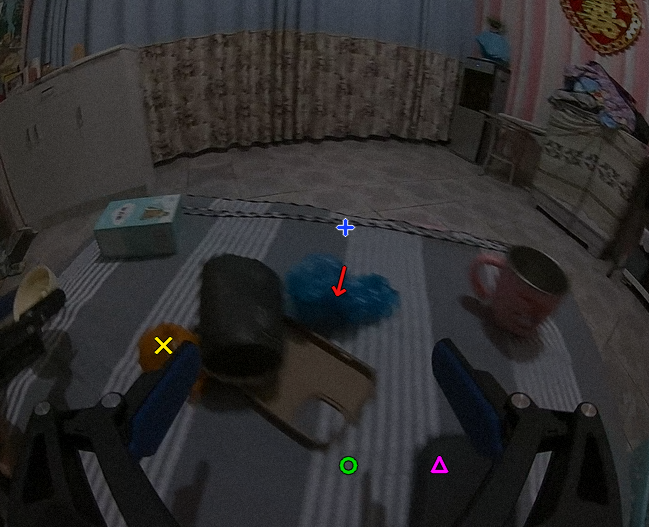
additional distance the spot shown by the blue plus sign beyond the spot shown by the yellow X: 19.9 cm
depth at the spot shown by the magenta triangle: 14.2 cm
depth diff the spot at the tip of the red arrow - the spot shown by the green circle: 6.6 cm
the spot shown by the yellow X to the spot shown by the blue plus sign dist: 26.3 cm
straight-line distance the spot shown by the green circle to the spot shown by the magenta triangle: 6.1 cm
